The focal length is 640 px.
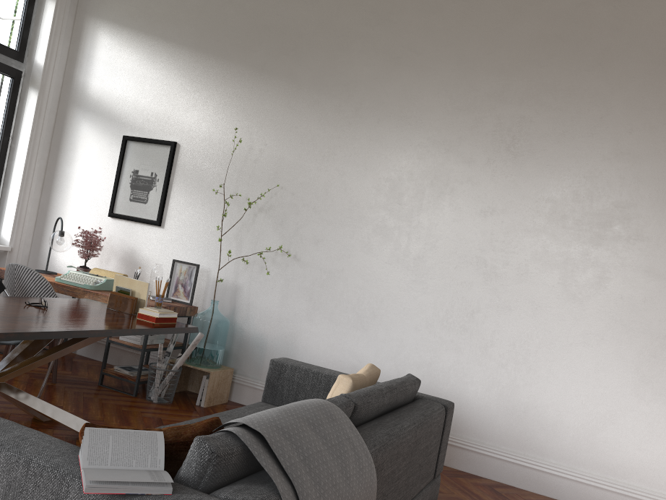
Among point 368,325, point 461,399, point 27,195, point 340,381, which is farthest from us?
point 27,195

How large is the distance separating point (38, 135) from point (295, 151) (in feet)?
9.35

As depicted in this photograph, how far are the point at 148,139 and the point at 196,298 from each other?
5.36ft

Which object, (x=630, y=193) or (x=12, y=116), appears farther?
(x=12, y=116)

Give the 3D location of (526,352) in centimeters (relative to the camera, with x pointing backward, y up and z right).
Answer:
(-469, -76, 143)

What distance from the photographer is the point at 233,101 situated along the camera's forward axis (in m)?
5.91

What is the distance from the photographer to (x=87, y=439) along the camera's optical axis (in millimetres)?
1818

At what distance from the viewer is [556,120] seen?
4763mm

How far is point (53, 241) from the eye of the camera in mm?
5886

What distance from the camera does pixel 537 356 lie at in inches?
183

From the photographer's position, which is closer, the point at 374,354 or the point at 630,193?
the point at 630,193

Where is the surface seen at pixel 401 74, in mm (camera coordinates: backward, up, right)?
(-5281, 1444, 567)

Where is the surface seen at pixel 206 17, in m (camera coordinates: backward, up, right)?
(-6.11, 2.19, -1.20)

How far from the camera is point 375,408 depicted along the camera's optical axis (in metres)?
3.06

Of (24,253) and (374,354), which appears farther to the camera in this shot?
(24,253)

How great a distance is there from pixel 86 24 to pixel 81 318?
163 inches

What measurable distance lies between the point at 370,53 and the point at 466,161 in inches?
50.0

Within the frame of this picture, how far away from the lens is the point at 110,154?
6.42m

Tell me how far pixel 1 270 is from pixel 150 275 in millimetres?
1329

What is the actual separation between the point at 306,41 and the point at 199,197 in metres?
1.70

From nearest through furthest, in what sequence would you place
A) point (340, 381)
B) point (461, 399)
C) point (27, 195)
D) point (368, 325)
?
point (340, 381)
point (461, 399)
point (368, 325)
point (27, 195)

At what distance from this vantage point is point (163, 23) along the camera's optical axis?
631 cm

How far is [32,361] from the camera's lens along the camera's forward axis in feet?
12.0
